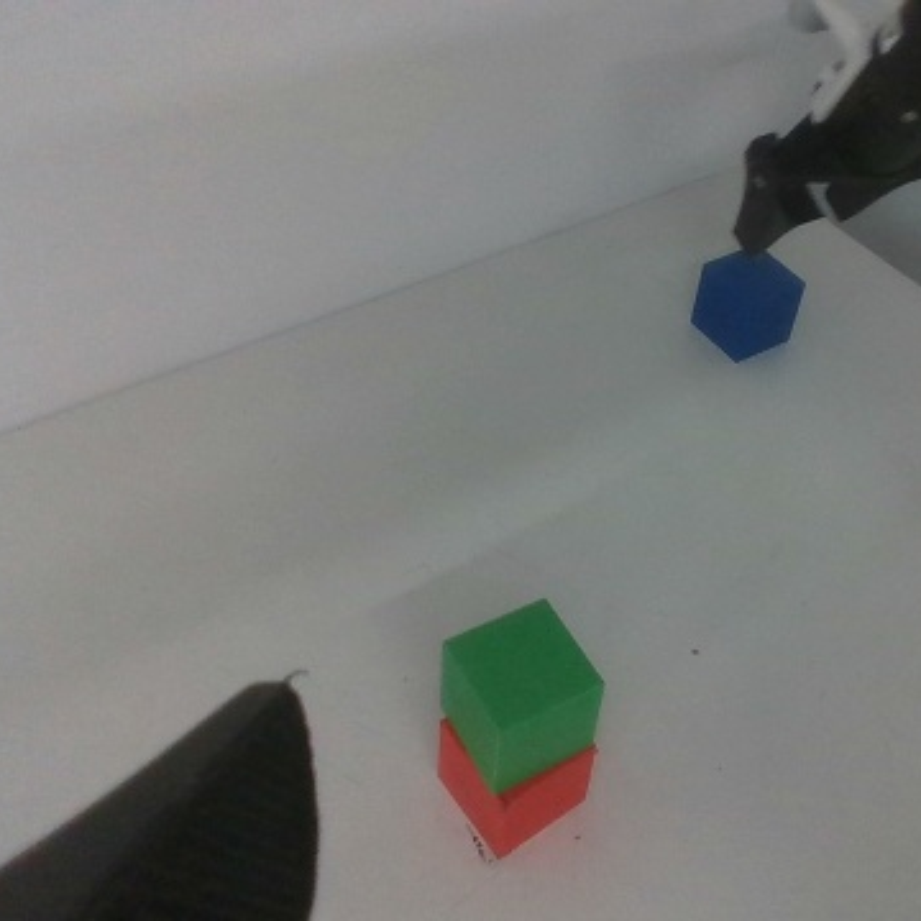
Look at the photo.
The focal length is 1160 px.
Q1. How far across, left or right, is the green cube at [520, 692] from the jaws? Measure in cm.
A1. 4.6 centimetres to the left.

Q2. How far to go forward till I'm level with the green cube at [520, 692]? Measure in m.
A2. 0.300 metres.

